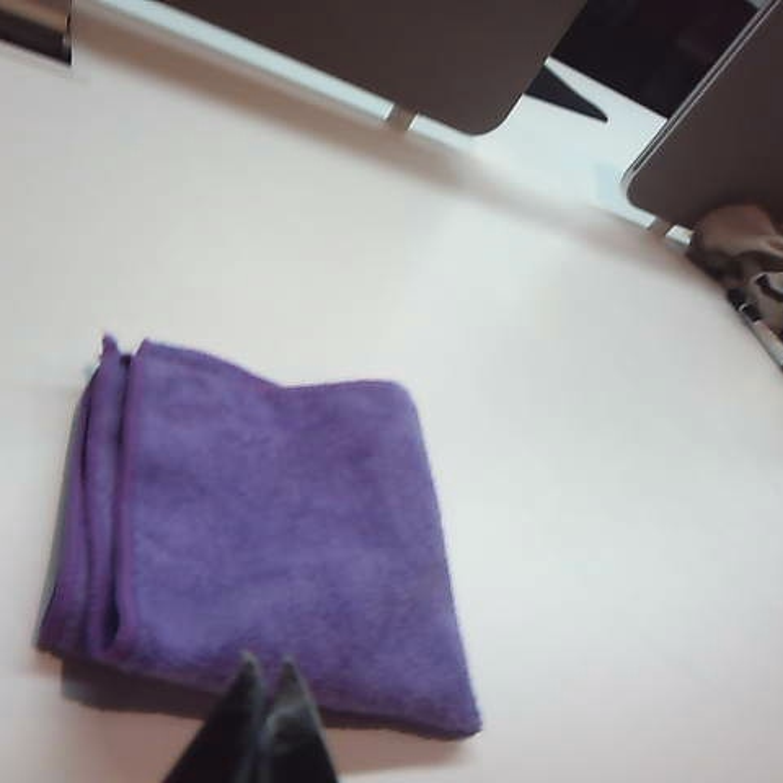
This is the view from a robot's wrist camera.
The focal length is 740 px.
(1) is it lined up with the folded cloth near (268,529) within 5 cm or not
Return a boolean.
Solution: false
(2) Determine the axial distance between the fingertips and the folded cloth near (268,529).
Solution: 5.7 in
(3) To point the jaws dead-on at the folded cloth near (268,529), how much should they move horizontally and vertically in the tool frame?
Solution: left: 0.7 in, then down: 3.7 in
